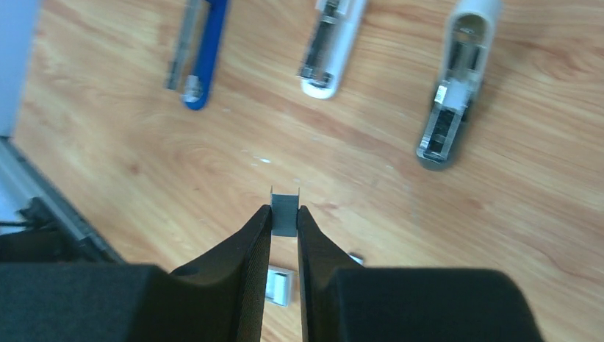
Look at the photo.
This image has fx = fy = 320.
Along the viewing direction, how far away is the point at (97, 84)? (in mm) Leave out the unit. 432
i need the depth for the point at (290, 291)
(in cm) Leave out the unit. 28.2
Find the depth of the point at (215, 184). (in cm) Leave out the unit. 32.9
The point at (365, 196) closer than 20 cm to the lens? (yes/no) No.
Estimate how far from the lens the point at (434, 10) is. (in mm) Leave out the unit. 229
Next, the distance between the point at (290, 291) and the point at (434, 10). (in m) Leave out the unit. 0.253
